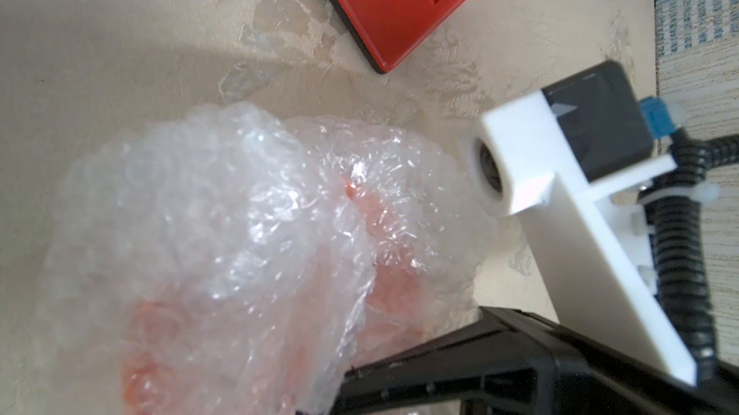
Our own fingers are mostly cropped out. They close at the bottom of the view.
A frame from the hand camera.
lateral and vertical fingertip move to the red tape dispenser @ column 401, row 0 (cm; positive means right and down) = (2.2, -10.8)
forward reach from the fingertips to the red tape dispenser @ column 401, row 0 (cm) = 13.1
